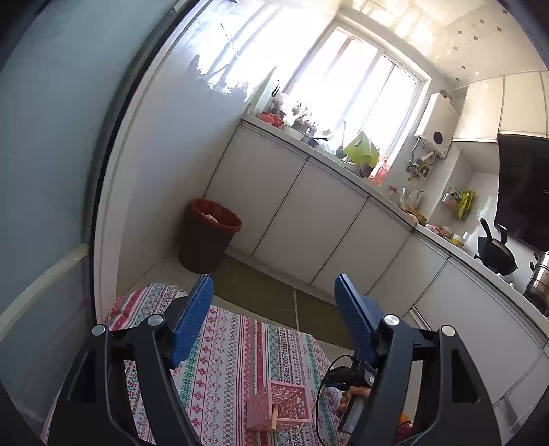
From where this photo was taken, how far away is the point at (409,102)? No need to be exact.
147 cm
Let me know the depth of the point at (326,65). No need to be exact.
143 cm
At what distance from the camera does the point at (353,125) appear? No need to be exact.
158 cm
the point at (328,192) vs the point at (253,347), which is further away
the point at (328,192)
From the camera, how far is the point at (211,56)? No need to be exact.
38 cm
